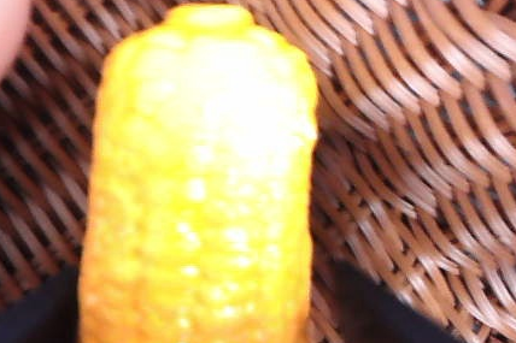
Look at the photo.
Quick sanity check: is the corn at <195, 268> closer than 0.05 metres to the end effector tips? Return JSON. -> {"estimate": true}
